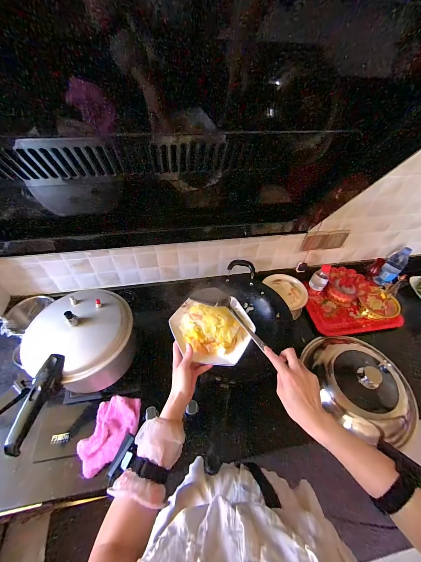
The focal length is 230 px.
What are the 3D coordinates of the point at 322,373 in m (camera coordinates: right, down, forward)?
(0.369, 0.303, 0.745)

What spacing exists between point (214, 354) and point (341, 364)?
0.500 meters

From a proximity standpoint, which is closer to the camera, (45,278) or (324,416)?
(324,416)

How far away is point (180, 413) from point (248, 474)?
0.590ft

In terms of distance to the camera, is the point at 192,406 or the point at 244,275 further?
the point at 244,275

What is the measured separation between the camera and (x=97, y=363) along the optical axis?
54.7 centimetres

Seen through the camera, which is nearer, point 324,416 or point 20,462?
point 324,416

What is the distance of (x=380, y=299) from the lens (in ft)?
2.976

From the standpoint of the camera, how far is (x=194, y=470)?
0.501m

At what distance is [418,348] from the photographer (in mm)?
1203

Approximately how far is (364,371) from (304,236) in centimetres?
47.7

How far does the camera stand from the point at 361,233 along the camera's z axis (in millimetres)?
900

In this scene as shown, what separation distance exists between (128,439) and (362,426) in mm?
701

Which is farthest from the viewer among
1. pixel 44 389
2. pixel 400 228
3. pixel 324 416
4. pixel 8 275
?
pixel 400 228

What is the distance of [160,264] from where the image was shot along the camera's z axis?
0.829 meters

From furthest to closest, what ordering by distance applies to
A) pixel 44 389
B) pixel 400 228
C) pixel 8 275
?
1. pixel 400 228
2. pixel 8 275
3. pixel 44 389

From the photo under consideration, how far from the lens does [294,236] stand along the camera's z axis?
2.749 feet

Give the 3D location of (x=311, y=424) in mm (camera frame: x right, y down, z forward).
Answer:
(181, 257, 406)

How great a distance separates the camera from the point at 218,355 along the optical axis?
0.562 m

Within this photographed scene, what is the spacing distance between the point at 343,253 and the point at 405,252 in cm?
24.3

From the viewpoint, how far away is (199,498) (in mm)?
412

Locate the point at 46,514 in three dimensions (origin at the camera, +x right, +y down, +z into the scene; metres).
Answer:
(-0.757, 1.075, 1.045)

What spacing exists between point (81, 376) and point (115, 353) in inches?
3.31
